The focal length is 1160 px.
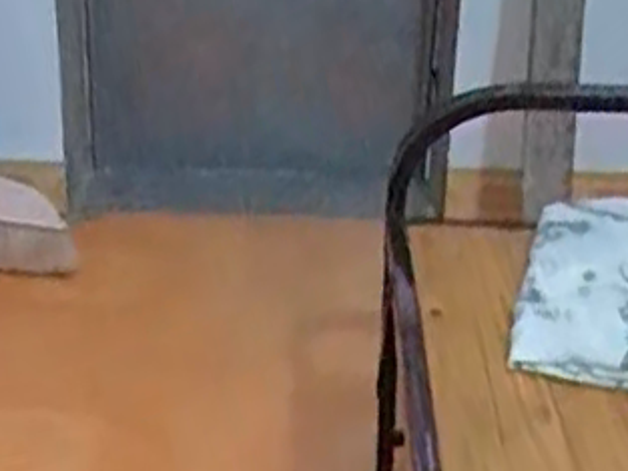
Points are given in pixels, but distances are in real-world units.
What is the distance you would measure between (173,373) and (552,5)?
850 millimetres

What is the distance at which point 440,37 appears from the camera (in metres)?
2.525

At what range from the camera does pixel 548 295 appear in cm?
110.0

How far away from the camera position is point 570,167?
1.975 metres

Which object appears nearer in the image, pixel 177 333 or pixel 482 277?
pixel 482 277

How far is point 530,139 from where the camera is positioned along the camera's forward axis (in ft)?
6.383

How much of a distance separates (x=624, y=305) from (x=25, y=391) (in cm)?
92.4

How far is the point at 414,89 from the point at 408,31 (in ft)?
0.539

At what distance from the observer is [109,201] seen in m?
2.629

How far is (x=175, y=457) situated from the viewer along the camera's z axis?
1.616 m

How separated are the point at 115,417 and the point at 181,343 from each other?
212mm

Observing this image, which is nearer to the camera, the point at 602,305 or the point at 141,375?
the point at 602,305

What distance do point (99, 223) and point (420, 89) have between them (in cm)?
87.5

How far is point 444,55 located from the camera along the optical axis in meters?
2.319

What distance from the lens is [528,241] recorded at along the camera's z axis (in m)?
1.201

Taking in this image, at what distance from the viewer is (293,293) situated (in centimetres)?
189.8

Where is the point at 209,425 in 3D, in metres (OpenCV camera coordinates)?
(-0.152, 0.276, 1.692)

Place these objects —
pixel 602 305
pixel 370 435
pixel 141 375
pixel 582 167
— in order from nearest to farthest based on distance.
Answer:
pixel 602 305 < pixel 370 435 < pixel 141 375 < pixel 582 167

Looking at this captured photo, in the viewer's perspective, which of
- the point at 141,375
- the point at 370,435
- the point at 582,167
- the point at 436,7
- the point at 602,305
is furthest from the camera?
the point at 436,7

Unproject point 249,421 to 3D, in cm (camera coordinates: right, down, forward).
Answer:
(-9.4, 27.1, 170.2)

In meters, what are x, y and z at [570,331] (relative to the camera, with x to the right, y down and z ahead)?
(0.227, 0.085, 1.058)

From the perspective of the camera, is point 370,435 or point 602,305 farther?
point 370,435

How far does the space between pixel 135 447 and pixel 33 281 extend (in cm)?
50.3
